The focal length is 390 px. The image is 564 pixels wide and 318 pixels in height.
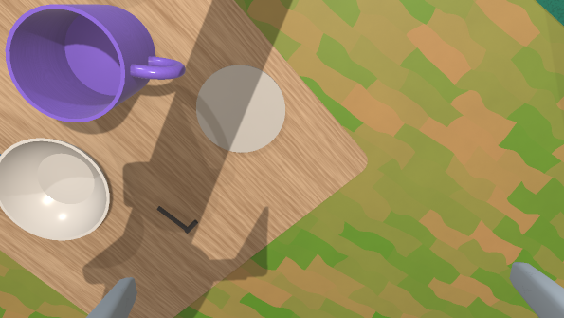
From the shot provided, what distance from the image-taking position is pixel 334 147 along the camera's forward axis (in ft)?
1.360

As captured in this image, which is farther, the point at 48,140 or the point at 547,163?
the point at 547,163

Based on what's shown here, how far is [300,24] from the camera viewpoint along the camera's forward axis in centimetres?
36.9

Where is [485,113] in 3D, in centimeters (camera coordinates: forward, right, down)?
(40.9, 21.0, -4.7)

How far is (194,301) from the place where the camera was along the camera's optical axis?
48.1cm

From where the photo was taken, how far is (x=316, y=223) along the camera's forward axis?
448 mm

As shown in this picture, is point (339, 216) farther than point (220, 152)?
Yes

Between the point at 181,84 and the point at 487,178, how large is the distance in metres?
0.342

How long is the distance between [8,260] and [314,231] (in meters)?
0.354

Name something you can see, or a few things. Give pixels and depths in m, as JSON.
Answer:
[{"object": "coaster", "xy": [241, 108], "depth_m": 0.391}, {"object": "hex key", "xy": [177, 221], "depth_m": 0.434}, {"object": "bowl", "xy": [51, 189], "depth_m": 0.414}, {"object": "mug", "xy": [82, 59], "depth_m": 0.368}]

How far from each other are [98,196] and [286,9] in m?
0.271

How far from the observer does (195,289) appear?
1.555ft

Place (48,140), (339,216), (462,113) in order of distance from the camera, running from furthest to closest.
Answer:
(339,216)
(462,113)
(48,140)

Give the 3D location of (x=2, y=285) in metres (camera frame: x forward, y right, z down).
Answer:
(0.462, -0.331, 0.149)

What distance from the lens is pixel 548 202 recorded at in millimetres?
450

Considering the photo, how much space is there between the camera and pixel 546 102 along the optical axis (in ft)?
1.336

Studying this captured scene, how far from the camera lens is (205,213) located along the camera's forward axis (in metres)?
0.437

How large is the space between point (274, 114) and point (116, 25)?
0.164m
